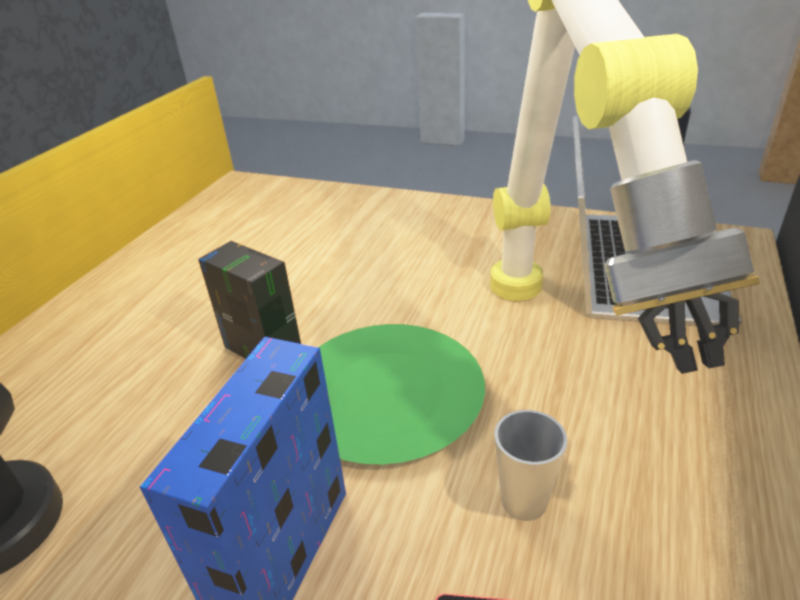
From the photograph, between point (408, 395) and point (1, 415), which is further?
point (408, 395)

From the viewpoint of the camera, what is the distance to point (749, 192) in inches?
114.99

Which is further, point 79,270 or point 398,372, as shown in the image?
point 79,270

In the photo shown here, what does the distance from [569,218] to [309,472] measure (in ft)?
2.527

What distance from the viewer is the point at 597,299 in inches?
35.50

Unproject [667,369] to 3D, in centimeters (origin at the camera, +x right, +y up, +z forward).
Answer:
(35.2, -9.1, 79.0)

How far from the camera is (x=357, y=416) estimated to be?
75.0cm

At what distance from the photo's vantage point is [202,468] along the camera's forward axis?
435 millimetres

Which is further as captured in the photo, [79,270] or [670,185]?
[79,270]

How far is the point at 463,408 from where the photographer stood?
2.426 ft

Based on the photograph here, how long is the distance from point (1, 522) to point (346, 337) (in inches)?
17.68

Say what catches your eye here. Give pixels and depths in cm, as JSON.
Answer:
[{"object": "plate", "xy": [399, 392], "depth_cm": 78.0}, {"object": "box", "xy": [249, 297], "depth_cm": 76.0}]

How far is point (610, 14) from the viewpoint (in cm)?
48.8

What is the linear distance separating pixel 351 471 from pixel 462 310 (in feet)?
1.090

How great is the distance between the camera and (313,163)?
3.545 meters

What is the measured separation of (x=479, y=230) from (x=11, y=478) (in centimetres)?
80.5

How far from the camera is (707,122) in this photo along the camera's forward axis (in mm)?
3347

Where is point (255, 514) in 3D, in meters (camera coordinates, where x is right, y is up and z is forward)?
(-0.114, -0.169, 0.474)
